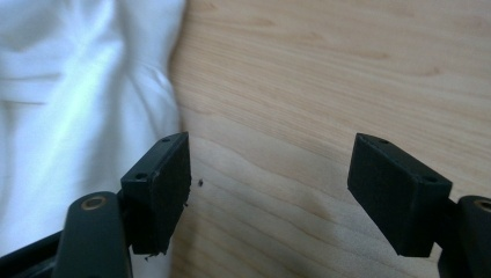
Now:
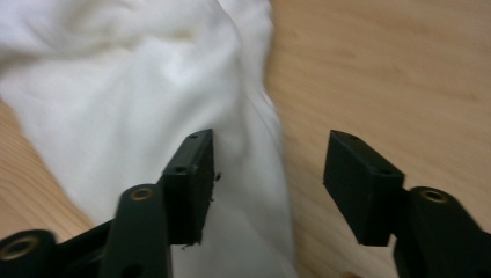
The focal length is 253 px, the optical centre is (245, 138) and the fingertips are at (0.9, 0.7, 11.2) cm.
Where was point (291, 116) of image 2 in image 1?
[203, 89]
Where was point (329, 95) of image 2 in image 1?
[244, 64]
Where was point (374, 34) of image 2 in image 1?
[294, 0]
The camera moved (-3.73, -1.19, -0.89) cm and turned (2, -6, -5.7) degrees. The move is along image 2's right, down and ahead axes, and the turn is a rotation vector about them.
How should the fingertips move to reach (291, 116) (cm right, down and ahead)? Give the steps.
Same point in image 1: (203, 89)
Lens distortion: small
Without the rotation = (203, 89) rotated by (-2, 6, 5.7) degrees = (235, 96)
Shift in x = 235 - 291 = -56 px
Pixels from centre = 235 - 245 = -10 px
Depth = (focal length * move right - pixels from centre * move ahead) / shift = (253 * (-3.73) - (-10) * (-0.89)) / (-56) = (-943.69 - 8.9) / (-56) = -952.59 / (-56) = 17.0 cm
Right of the camera = (x - centre x) * depth / focal length = (291 - 245) * 17.0 / 253 = 3.1 cm
Down from the camera = (y - centre y) * depth / focal length = (116 - 138) * 17.0 / 253 = -1.5 cm
Offset = (right, down, depth) - fingertips = (3.1, -1.5, 17.0) - (0.9, 0.7, 11.2) = (2.2, -2.2, 5.8) cm
Between the fingers? no
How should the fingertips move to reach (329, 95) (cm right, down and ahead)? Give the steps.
Same point in image 1: (244, 64)
Lens distortion: small
Without the rotation = (244, 64) rotated by (-2, 6, 5.7) degrees = (277, 75)
Shift in x = 277 - 329 = -52 px
Pixels from centre = 277 - 245 = 32 px
Depth = (focal length * move right - pixels from centre * move ahead) / shift = (253 * (-3.73) - 32 * (-0.89)) / (-52) = (-943.69 - (-28.48)) / (-52) = -915.21 / (-52) = 17.6 cm
Right of the camera = (x - centre x) * depth / focal length = (329 - 245) * 17.6 / 253 = 5.8 cm
Down from the camera = (y - centre y) * depth / focal length = (95 - 138) * 17.6 / 253 = -3.0 cm
Offset = (right, down, depth) - fingertips = (5.8, -3.0, 17.6) - (0.9, 0.7, 11.2) = (4.9, -3.7, 6.4) cm
Between the fingers? no
